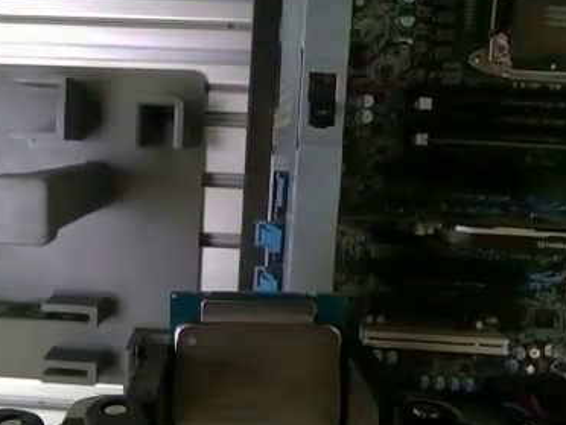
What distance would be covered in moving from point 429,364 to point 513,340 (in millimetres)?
54

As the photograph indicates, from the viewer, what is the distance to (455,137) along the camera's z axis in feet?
1.22

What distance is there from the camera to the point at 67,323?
36.6 centimetres

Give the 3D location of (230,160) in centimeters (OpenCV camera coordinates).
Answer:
(-3.5, -3.4, 38.8)

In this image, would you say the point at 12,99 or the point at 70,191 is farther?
the point at 12,99

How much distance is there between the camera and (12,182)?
24.0cm

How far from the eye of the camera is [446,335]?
376 millimetres

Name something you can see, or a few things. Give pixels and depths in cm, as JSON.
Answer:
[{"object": "cpu", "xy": [256, 398], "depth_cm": 15.8}, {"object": "grey fixture plate", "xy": [26, 223], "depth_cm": 24.2}]

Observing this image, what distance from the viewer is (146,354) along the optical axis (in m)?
0.15

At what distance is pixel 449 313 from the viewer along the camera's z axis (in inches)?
15.25

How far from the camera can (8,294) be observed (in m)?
0.38

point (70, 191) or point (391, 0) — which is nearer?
point (70, 191)

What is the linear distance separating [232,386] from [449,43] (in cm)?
27.9

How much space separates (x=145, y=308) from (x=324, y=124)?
0.736 ft

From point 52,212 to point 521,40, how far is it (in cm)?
28.7

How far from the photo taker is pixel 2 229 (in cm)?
24.2

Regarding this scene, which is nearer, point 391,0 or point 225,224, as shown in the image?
point 391,0

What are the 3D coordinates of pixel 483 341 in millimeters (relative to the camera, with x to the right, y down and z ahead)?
(118, 76, 377)
